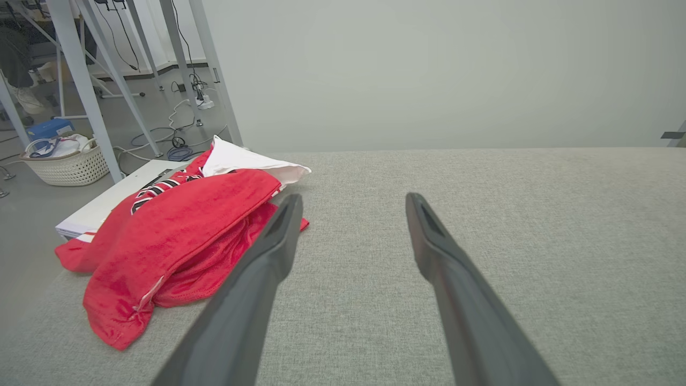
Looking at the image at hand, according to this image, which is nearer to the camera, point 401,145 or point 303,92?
point 303,92

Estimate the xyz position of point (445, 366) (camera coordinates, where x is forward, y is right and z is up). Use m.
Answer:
(0.186, 0.075, -0.133)

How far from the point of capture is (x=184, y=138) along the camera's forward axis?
1.386 meters

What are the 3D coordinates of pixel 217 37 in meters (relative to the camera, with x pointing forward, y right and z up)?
(0.569, -0.275, 0.325)

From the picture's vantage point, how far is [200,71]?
259.5 cm

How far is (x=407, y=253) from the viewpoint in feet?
0.860

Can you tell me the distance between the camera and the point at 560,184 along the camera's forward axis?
34.2 cm

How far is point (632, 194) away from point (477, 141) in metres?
0.382

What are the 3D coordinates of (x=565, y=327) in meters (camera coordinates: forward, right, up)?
(0.199, 0.178, -0.114)

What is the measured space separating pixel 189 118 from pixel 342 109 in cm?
138.0

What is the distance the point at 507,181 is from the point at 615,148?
0.281m

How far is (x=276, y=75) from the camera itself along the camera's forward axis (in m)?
0.613

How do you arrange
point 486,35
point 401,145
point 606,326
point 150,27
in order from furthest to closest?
1. point 150,27
2. point 401,145
3. point 486,35
4. point 606,326

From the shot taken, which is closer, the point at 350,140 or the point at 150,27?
the point at 350,140

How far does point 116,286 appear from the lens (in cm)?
22.0

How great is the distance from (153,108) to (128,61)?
3.115ft

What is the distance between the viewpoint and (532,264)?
244mm

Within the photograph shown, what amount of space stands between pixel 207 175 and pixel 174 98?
2.080 m

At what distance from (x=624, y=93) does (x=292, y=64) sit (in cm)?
77.9

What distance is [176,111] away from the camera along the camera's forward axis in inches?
67.71

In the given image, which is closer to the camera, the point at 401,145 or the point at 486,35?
the point at 486,35

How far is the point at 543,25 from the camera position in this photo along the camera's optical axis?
0.514 m

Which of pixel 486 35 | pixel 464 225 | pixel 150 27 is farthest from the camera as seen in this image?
pixel 150 27
